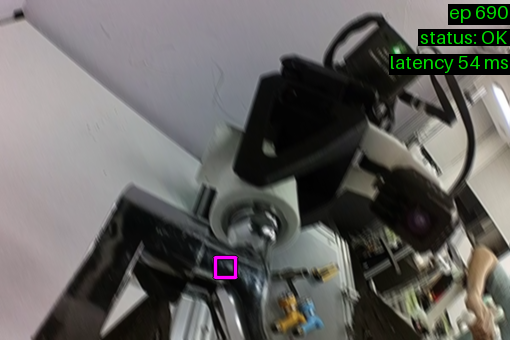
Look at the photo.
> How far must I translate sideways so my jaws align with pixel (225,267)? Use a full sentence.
To be in line with pixel (225,267), the fingertips should slide 1.2 centimetres to the left.
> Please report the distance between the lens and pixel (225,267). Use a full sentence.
Pixel (225,267) appears at a camera distance of 8.0 centimetres.
